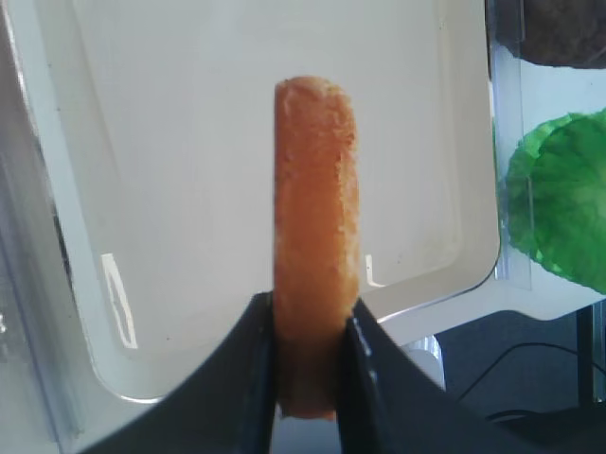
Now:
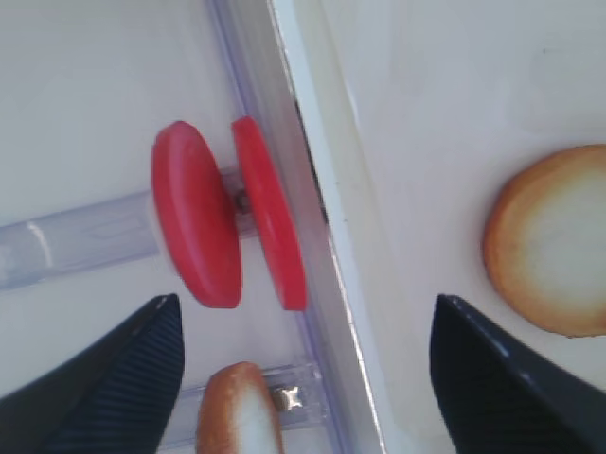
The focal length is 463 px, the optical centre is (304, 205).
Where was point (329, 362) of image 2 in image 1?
[37, 281]
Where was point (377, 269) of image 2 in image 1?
[96, 169]
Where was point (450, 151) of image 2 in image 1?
[174, 49]
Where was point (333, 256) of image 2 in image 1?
[41, 151]
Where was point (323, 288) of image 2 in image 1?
[28, 189]
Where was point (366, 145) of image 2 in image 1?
[82, 28]
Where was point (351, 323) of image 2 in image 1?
[65, 231]
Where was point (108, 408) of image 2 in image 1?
on the gripper
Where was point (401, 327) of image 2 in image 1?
[126, 237]
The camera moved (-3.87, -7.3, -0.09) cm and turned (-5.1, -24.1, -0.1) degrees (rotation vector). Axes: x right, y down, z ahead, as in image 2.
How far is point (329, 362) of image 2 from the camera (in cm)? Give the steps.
Same point in image 1: (37, 281)
Lens distortion: small
With the camera's turn undone = (37, 281) rotated by (5.1, 24.1, 0.1) degrees = (258, 231)
Disparity in y = 231 - 362 = -131 px
Pixels from centre = 231 - 205 = 26 px
Depth = (focal length · move down - pixels from centre · move ahead) / disparity = (463 · (-7.3) - 26 · (-0.09)) / (-131) = (-3379.9 - (-2.34)) / (-131) = -3377.56 / (-131) = 25.8 cm
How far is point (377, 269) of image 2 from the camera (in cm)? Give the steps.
Same point in image 1: (96, 169)
Lens distortion: small
With the camera's turn undone = (96, 169) rotated by (5.1, 24.1, 0.1) degrees = (302, 131)
Disparity in y = 131 - 269 = -138 px
Pixels from centre = 131 - 205 = -74 px
Depth = (focal length · move down - pixels from centre · move ahead) / disparity = (463 · (-7.3) - (-74) · (-0.09)) / (-138) = (-3379.9 - 6.66) / (-138) = -3386.56 / (-138) = 24.5 cm
